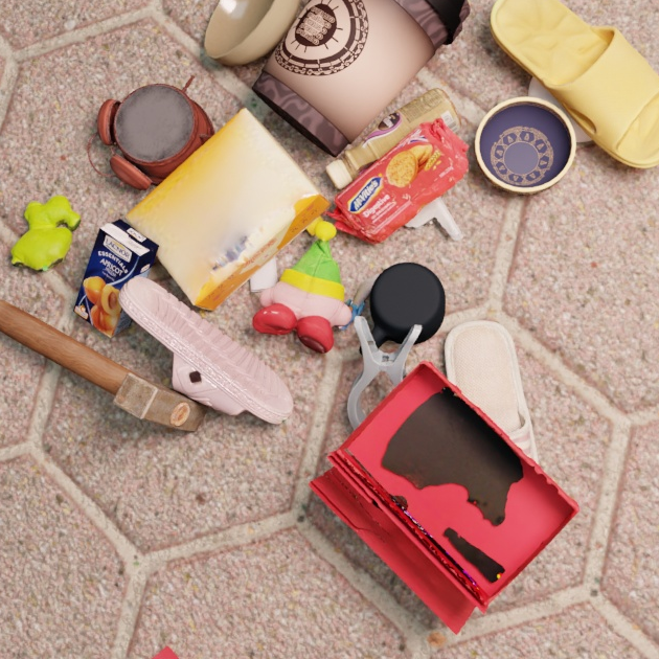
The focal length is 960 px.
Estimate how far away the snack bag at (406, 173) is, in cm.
109.8
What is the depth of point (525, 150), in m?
1.087
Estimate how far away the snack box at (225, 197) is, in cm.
112.4
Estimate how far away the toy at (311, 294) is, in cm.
110.7
